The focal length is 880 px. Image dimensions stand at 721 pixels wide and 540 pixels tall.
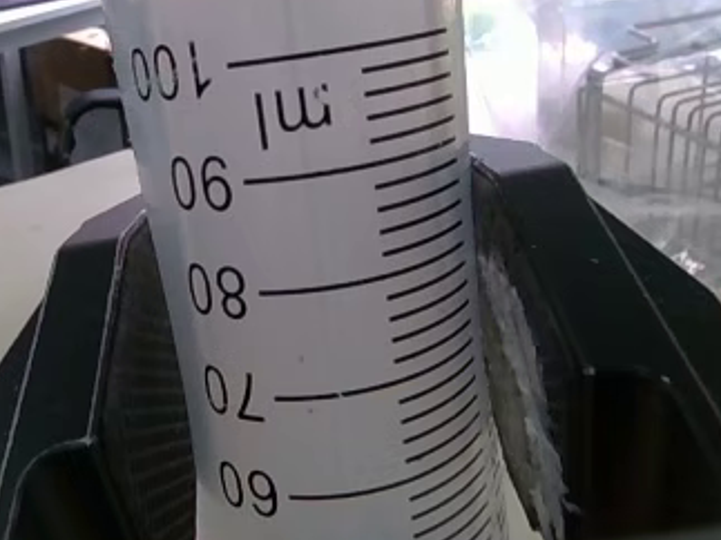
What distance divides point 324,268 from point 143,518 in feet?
0.081

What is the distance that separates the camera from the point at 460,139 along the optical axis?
0.081 m

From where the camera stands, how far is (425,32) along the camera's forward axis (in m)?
0.075

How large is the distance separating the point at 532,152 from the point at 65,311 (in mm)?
46

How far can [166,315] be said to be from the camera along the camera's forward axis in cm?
8.6

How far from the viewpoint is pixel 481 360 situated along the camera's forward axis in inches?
3.51

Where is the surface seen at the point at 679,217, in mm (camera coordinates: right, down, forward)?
(122, -22, 363)

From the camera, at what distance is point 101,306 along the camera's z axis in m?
0.073

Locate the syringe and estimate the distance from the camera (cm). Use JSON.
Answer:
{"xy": [311, 190], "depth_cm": 7.4}

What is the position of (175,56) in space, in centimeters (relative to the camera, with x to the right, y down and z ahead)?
(-1.6, -1.8, 7.2)

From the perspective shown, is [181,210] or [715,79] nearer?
[181,210]

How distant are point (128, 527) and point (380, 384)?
0.085ft

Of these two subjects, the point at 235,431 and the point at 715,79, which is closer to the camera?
the point at 235,431

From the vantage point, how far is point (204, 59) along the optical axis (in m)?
0.071

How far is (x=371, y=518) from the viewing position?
8.6cm

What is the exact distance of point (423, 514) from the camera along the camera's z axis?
0.288ft

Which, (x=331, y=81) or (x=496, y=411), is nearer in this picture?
(x=331, y=81)
